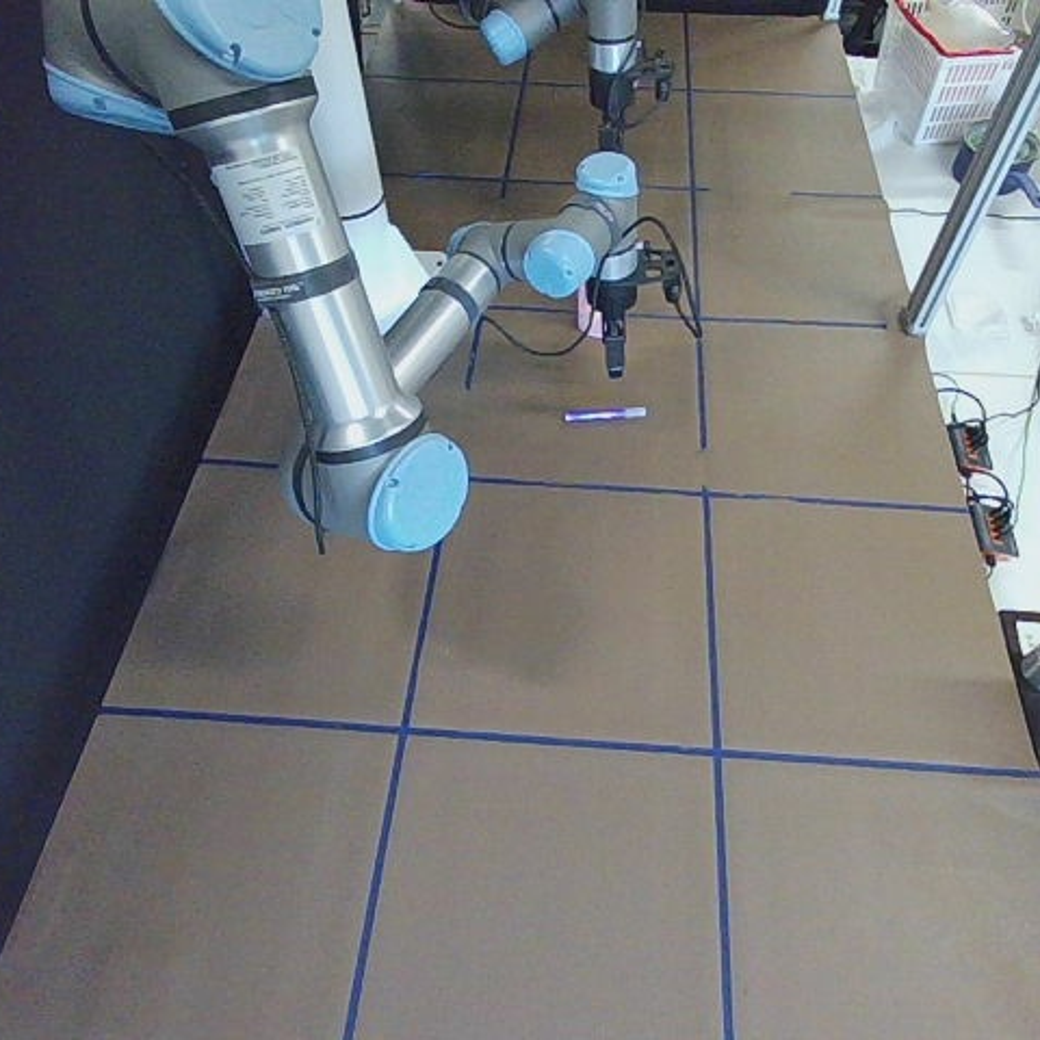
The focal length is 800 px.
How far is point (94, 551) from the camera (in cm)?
116.7
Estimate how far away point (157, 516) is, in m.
1.340
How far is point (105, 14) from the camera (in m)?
0.586
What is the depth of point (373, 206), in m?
1.279
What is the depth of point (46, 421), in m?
1.015
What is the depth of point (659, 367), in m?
1.395
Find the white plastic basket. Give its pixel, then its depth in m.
(945, 68), 1.805 m
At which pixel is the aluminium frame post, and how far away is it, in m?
(973, 215), 1.236 m
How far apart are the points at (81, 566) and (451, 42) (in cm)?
162.9
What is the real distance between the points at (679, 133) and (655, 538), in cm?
110.8
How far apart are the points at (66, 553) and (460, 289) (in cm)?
65.3
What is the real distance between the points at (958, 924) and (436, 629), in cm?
71.5
